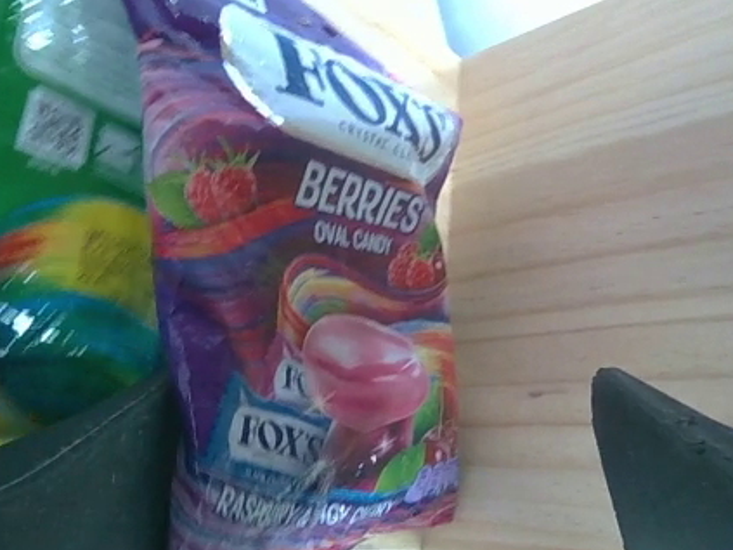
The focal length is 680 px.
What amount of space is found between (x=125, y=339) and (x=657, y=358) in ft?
0.490

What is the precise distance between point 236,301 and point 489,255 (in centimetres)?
14.1

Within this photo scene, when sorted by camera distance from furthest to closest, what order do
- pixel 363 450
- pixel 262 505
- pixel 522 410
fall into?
1. pixel 522 410
2. pixel 363 450
3. pixel 262 505

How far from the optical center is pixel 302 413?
0.146 meters

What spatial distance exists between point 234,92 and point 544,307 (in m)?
0.138

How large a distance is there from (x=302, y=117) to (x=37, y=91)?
5.0 cm

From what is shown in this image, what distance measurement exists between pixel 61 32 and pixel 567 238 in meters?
0.165

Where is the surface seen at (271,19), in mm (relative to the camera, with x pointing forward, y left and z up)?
(153, 21, 56)

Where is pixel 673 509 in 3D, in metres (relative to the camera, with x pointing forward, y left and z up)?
(0.103, -0.048, -0.037)

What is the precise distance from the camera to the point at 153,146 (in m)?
0.127

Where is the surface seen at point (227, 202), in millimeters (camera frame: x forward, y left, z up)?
(133, 26, 14)

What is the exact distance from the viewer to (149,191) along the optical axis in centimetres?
12.8

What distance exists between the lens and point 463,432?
0.241 metres

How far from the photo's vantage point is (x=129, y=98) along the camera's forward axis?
142 millimetres

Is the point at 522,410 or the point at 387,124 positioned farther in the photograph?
the point at 522,410

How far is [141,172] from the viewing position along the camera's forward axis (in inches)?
5.65

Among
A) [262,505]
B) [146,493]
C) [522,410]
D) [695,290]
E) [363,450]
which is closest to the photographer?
[146,493]

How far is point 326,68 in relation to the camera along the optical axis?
154mm

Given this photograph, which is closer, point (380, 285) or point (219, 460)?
point (219, 460)

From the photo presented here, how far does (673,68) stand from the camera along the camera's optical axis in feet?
0.717

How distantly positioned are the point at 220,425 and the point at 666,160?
16.2 cm

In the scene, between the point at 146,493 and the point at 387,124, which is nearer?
the point at 146,493

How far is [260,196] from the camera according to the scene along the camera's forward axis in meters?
0.138
